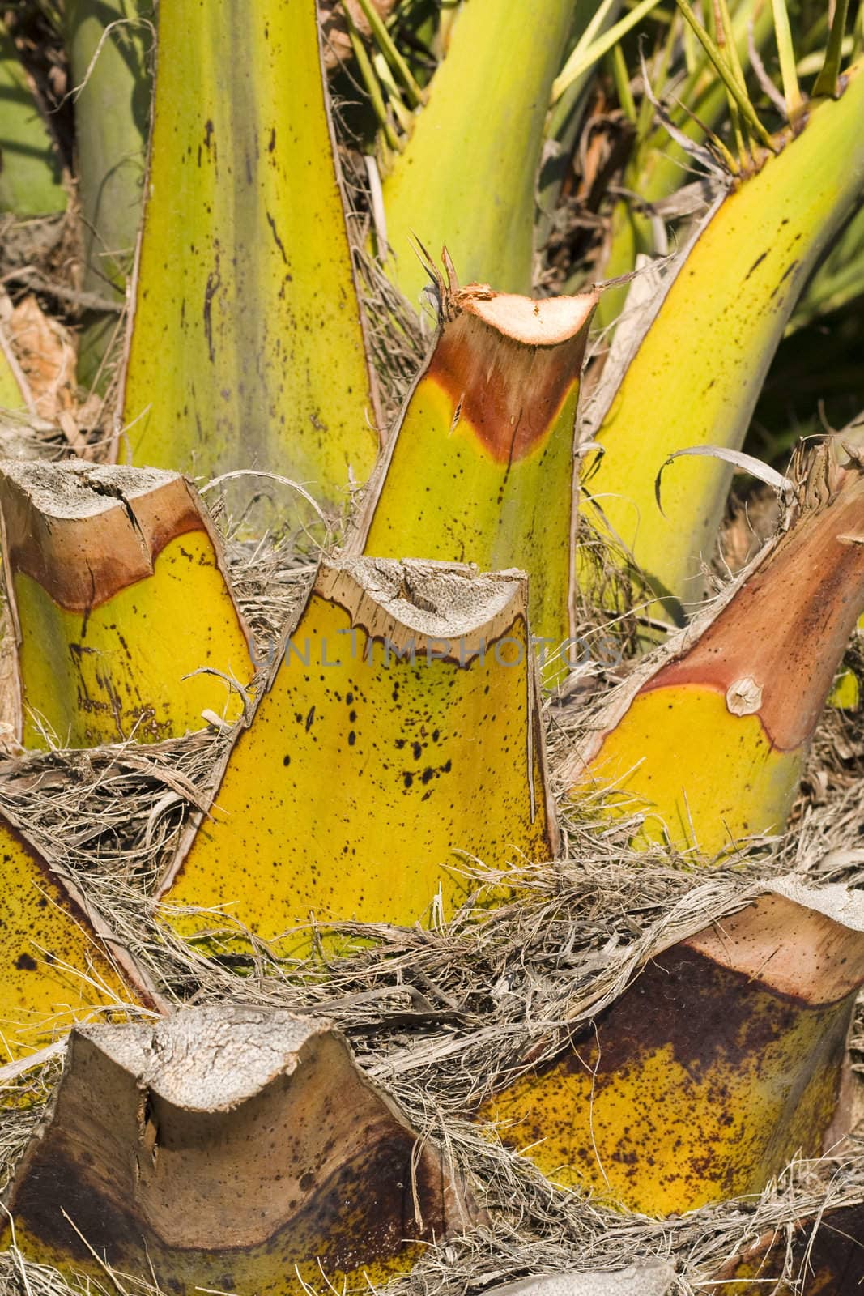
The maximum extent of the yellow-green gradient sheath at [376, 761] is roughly twelve centimetres.
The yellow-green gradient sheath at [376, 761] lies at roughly forty-three centimetres from the camera.
